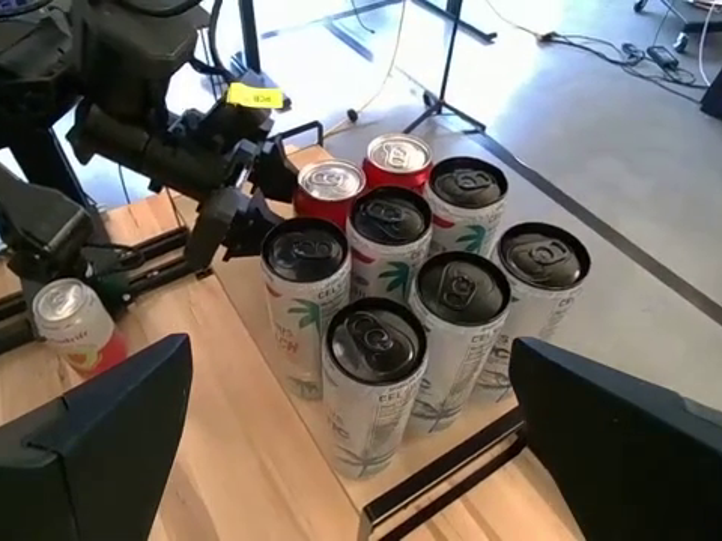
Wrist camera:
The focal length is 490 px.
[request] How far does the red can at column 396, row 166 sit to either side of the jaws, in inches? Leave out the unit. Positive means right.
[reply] 2.1
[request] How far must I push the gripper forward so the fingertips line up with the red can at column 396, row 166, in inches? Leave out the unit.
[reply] 12.1
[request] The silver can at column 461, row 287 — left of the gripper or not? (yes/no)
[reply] No
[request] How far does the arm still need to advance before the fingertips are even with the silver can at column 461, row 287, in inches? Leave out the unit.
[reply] 6.5
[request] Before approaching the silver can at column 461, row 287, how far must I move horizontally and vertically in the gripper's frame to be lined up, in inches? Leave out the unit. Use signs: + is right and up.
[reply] 2.8, -2.1
